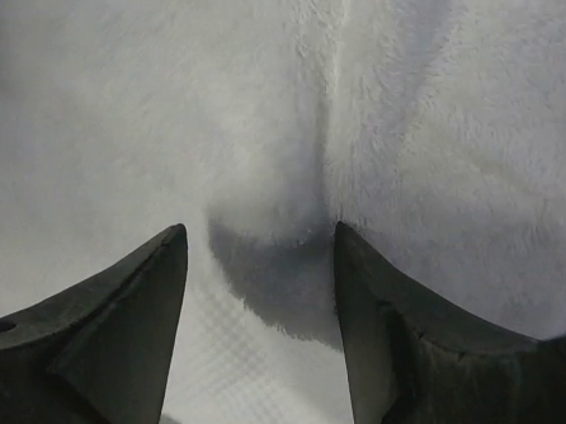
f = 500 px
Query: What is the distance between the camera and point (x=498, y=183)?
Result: about 0.131 meters
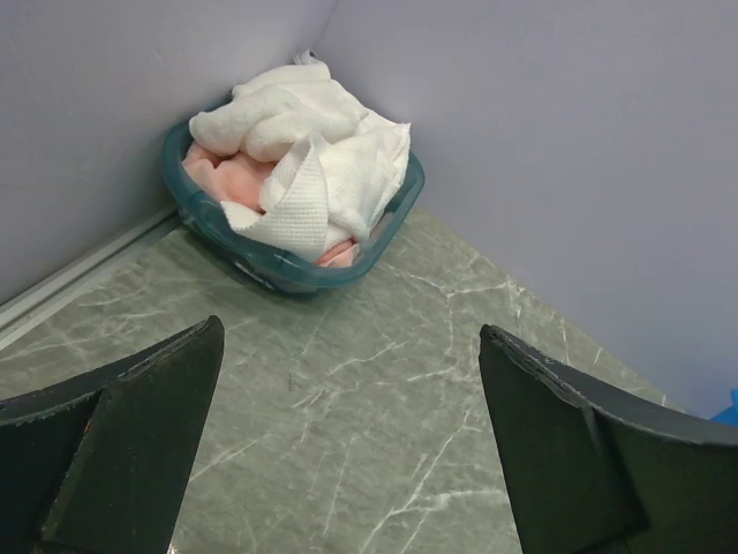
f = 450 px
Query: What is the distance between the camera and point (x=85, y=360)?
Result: about 0.365 meters
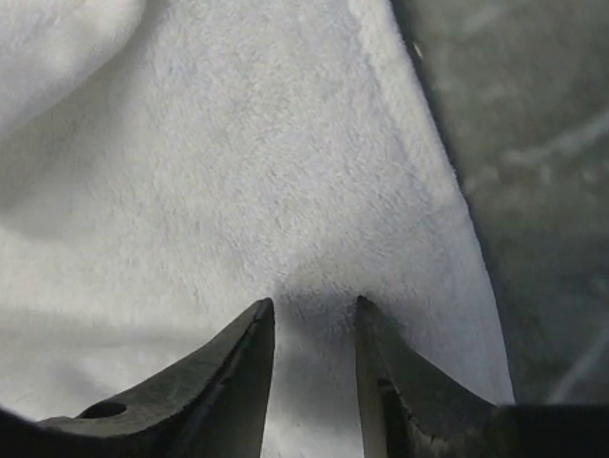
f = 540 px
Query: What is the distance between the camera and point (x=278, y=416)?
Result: about 0.170 meters
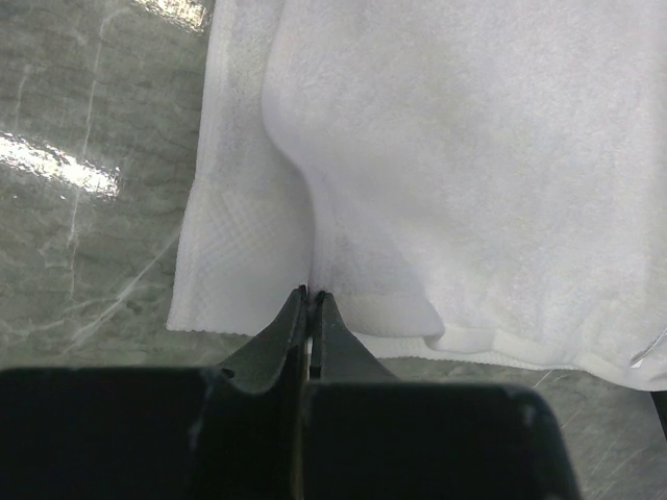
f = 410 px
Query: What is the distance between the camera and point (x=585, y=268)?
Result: about 0.262 meters
